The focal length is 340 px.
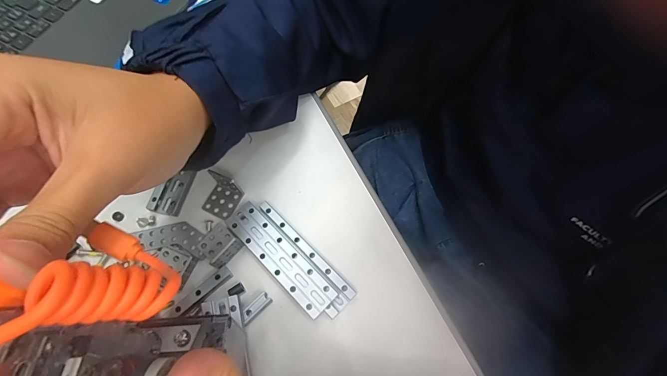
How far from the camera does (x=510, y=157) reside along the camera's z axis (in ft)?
0.858

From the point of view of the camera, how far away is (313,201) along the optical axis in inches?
10.46

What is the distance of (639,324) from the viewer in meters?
0.203

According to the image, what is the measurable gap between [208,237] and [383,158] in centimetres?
26.2

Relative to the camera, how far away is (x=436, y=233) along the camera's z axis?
39.2cm

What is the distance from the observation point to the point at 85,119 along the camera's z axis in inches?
4.98

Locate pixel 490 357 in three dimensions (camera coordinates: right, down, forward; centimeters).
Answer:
(16.1, 17.4, 35.3)

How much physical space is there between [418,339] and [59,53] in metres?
0.430

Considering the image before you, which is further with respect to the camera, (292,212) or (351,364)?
(292,212)

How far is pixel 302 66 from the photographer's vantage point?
10.63 inches

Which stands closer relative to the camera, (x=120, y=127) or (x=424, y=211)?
(x=120, y=127)

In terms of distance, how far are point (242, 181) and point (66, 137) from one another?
15.2cm

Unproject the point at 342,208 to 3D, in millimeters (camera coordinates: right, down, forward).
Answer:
(7, 15, 261)

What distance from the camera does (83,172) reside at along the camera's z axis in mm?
120

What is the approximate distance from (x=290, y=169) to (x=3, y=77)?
0.184 metres

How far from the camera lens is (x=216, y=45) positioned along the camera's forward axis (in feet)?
0.631

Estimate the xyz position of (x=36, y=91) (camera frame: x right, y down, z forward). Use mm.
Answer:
(-102, -33, 118)

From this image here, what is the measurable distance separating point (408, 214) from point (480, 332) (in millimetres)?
146

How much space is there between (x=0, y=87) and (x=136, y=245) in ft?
0.226

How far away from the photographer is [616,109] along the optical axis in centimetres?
18.8

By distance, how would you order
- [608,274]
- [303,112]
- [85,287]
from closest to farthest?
[85,287] < [608,274] < [303,112]

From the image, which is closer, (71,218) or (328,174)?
(71,218)

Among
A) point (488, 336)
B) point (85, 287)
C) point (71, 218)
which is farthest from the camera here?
point (488, 336)
